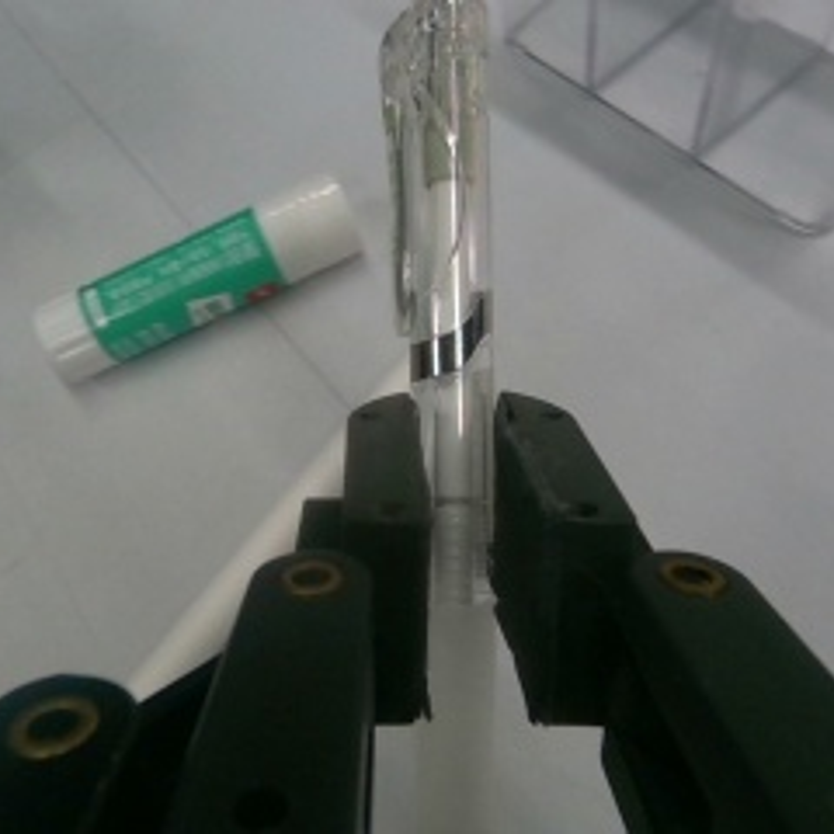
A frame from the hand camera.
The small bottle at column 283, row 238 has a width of 23 mm.
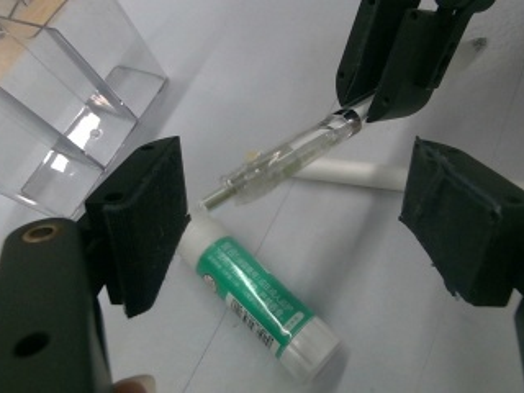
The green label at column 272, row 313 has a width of 22 mm.
